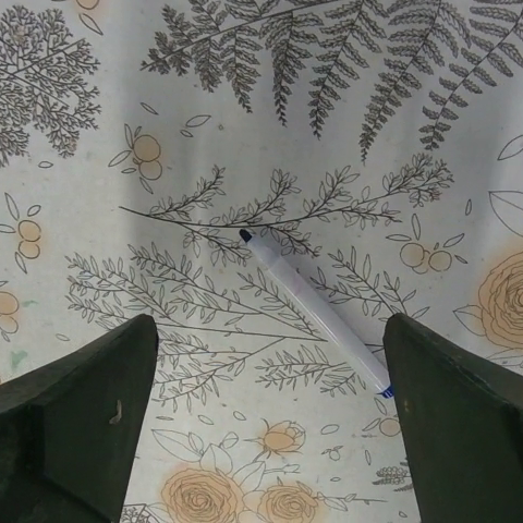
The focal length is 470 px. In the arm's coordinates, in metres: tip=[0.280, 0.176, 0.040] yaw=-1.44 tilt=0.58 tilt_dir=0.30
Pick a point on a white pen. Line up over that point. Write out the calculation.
White pen: pixel (314, 311)
Where the gripper would land: (279, 291)
Error right in the image ≈ 0.013 m
Error up in the image ≈ -0.008 m
Image right, in the arm's axes = (cos(yaw), sin(yaw)) = (cos(-1.44), sin(-1.44)) = (0.130, -0.991)
Image up, in the arm's axes = (-sin(yaw), cos(yaw)) = (0.991, 0.130)
Move = error right * image right + error up * image up = 0.013 * (0.130, -0.991) + (-0.008) * (0.991, 0.130) = (-0.006, -0.014) m
Target = tip + move = (0.280, 0.176) + (-0.006, -0.014) = (0.274, 0.162) m
Distance to move = sqrt((-0.006)^2 + (-0.014)^2) = 0.015 m
Lined up to begin with (within 0.02 m)? 0.015 < 0.02, so yes
